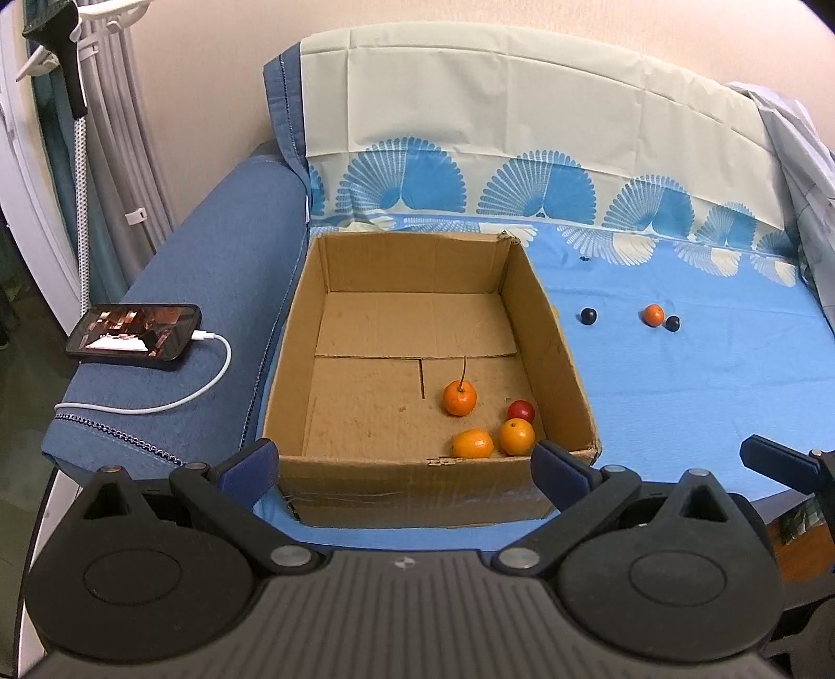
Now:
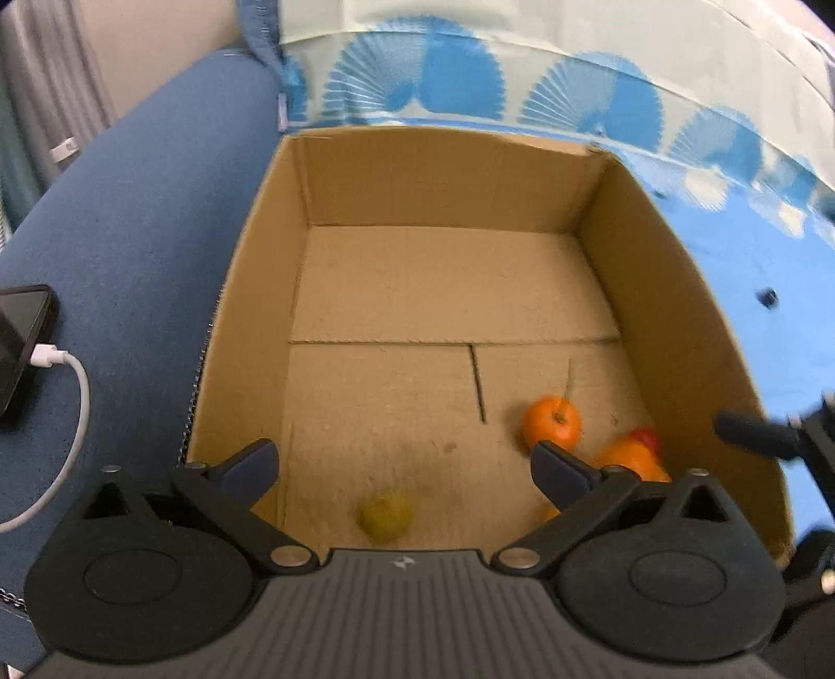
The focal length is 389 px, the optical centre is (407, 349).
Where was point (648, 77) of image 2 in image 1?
[579, 164]
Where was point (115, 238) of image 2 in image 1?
[221, 287]
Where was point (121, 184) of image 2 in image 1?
[218, 256]
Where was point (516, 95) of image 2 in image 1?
[474, 192]
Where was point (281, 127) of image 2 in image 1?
[307, 219]
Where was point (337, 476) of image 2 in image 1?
[338, 420]
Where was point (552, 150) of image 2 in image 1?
[473, 240]
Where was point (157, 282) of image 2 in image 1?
[245, 313]
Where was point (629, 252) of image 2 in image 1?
[521, 299]
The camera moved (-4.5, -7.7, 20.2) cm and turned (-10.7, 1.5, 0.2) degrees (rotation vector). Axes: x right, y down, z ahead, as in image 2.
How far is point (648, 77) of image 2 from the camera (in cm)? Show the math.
In image 1: (579, 164)
Lens distortion: too large to triangulate
Estimated depth ≈ 41.8 cm
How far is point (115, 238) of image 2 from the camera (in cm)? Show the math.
In image 1: (221, 287)
Lens distortion: too large to triangulate
Estimated depth ≈ 18.4 cm
